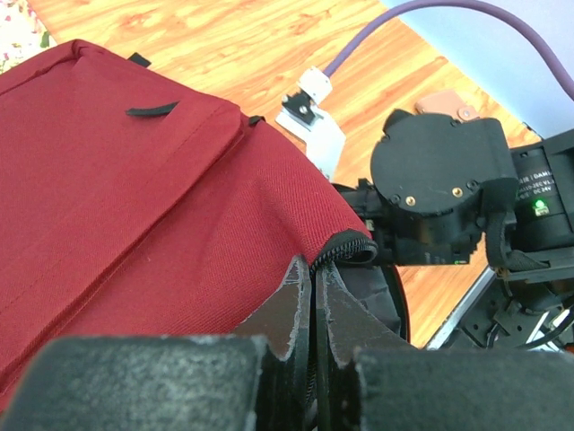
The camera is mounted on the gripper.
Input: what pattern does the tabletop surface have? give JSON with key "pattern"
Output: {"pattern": "wood grain"}
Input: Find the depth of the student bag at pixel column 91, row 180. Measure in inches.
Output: 12.7
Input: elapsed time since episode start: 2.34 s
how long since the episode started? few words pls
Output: 2.34 s
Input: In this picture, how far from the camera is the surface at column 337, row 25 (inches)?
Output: 23.8
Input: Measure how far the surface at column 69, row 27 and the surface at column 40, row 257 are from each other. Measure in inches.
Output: 14.9
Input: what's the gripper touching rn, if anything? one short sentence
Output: The gripper fingers are at the black zipper edge of the red fabric bag.
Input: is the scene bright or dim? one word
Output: Bright
